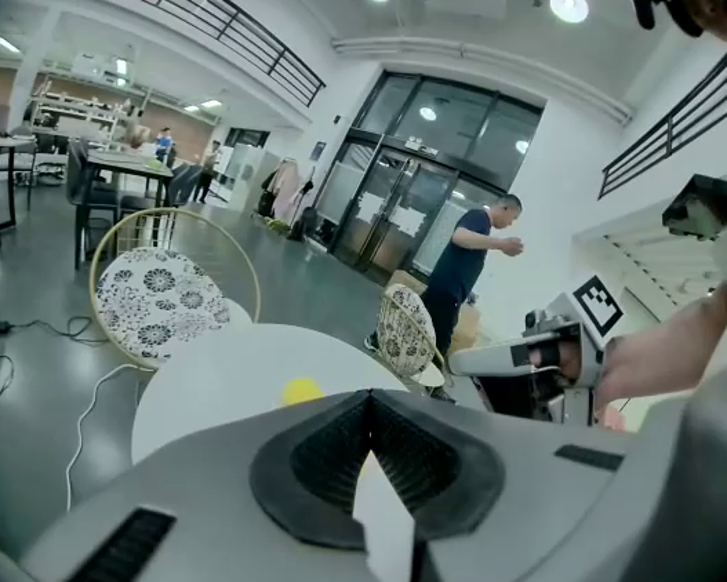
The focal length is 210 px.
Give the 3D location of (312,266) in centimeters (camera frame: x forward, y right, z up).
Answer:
(321.4, -79.9, 37.9)

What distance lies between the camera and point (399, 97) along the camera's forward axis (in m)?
3.533

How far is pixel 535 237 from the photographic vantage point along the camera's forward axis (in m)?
2.581

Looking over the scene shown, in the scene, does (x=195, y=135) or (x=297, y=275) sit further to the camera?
(x=195, y=135)

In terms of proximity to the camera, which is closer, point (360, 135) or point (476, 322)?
point (476, 322)

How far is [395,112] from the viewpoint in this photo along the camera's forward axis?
3.607m

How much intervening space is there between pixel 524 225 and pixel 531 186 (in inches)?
25.74

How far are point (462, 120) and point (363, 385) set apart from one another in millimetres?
4690

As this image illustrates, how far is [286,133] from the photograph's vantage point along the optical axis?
437.1 centimetres

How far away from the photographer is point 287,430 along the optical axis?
0.066 m

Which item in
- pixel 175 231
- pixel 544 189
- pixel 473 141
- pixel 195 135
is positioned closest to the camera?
pixel 175 231

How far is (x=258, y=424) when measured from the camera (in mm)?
69

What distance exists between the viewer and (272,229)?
13.230 feet

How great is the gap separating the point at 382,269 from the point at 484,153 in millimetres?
2850

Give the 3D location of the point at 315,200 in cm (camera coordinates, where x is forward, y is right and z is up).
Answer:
(437.7, -107.4, 201.1)

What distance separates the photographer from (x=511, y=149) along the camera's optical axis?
2.764 metres

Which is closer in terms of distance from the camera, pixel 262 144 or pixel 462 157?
pixel 462 157

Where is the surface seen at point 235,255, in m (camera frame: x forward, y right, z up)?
(2.220, -1.504, 0.412)

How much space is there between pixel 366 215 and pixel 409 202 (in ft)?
2.897

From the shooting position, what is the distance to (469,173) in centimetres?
312.7

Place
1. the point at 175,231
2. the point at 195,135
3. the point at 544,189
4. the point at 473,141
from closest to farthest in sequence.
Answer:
the point at 175,231 < the point at 544,189 < the point at 473,141 < the point at 195,135

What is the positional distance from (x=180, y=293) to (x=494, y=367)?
0.816 metres

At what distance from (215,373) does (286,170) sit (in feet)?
15.164
